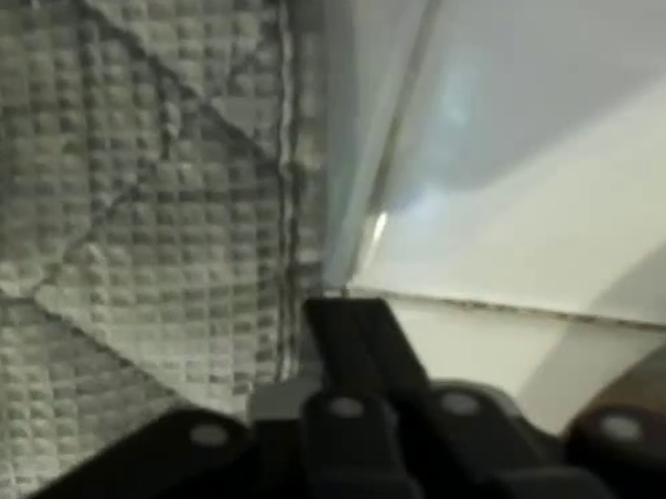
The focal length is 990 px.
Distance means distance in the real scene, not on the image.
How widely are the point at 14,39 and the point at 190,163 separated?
3.7cm

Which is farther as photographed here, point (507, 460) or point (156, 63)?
point (156, 63)

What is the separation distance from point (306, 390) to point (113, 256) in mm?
49

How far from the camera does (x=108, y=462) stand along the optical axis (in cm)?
11.1

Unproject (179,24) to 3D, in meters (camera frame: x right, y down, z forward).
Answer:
(-0.025, -0.037, 0.159)

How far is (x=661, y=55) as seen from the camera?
19.3 cm

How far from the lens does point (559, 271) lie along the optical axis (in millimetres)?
212

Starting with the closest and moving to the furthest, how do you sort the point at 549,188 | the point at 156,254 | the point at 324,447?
the point at 324,447, the point at 156,254, the point at 549,188

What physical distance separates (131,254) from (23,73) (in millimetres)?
40

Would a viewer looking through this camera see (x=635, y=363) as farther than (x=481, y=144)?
Yes

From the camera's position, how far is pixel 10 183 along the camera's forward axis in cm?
16.4

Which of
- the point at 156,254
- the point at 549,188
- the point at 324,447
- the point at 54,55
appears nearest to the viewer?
the point at 324,447

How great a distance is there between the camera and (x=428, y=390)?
136 mm

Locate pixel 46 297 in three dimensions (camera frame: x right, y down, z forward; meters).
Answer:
(-0.053, 0.009, 0.178)

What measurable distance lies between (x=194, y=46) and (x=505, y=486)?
0.089 metres

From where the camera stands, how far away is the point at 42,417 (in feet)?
0.624

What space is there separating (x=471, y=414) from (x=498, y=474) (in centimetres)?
1.8

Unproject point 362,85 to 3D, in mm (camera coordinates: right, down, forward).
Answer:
(5, -30, 180)

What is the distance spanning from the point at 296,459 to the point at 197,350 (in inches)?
2.91

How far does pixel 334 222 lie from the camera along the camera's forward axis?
19.2 centimetres

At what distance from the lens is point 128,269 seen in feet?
0.589

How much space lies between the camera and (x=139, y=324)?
0.188 m

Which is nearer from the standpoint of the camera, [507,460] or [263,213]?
[507,460]
